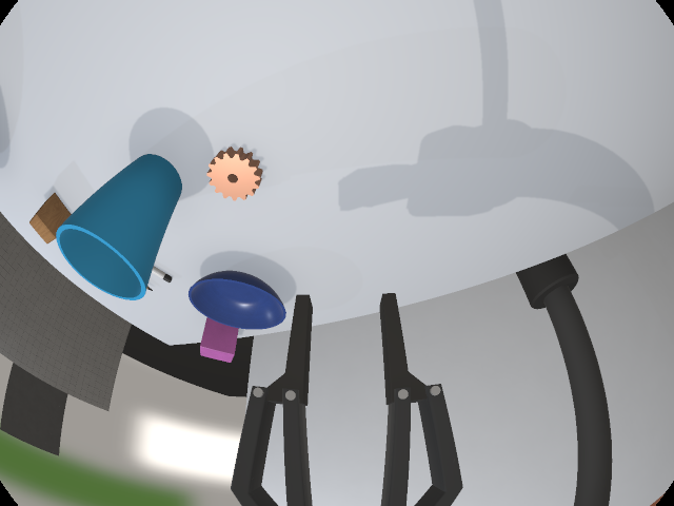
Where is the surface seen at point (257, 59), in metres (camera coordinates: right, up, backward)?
(-0.042, 0.101, -0.101)

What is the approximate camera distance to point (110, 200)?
93 millimetres

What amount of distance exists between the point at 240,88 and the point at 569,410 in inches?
26.45

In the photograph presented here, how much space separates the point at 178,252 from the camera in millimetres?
213

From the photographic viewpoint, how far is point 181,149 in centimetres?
13.6

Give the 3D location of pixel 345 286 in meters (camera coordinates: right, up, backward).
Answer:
(0.009, -0.034, -0.259)

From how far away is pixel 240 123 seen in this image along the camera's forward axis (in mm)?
129

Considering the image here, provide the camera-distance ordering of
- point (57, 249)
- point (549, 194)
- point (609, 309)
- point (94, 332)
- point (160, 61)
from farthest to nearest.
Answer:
1. point (94, 332)
2. point (609, 309)
3. point (57, 249)
4. point (549, 194)
5. point (160, 61)

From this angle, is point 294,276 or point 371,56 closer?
point 371,56

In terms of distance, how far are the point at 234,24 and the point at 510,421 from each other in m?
0.640

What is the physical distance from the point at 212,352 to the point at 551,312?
47.0cm

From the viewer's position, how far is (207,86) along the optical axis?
109 mm

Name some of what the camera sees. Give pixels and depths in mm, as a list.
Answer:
- bowl (237, 300): 271 mm
- gear (238, 167): 142 mm
- block (218, 341): 297 mm
- cup (122, 227): 94 mm

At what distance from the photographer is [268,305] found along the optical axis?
26.7cm

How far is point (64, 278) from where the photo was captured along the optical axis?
402 millimetres

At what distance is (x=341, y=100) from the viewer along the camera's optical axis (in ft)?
0.402

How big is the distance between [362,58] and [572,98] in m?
0.154

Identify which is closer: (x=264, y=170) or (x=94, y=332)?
(x=264, y=170)
